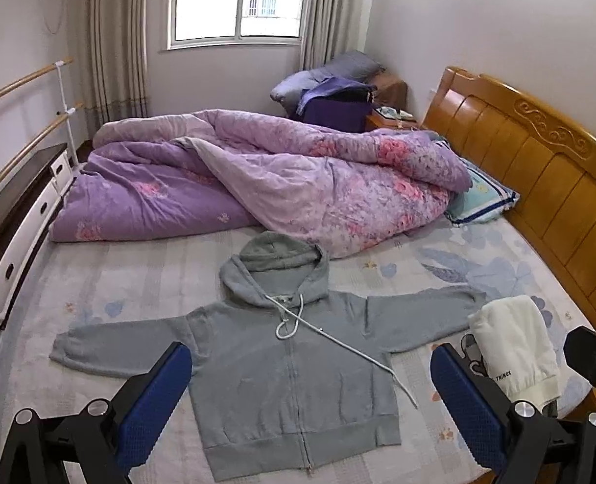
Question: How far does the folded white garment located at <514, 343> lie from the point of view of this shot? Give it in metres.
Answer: Maybe 0.546 metres.

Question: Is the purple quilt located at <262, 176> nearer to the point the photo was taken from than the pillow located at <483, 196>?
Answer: yes

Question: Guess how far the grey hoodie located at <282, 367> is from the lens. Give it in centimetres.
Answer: Roughly 63.5 centimetres from the viewpoint.

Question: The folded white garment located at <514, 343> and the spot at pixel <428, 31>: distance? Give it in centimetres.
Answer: About 223.5 centimetres apart.

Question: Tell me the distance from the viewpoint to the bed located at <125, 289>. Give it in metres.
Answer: Around 0.757 metres.

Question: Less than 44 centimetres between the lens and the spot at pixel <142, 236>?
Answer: no

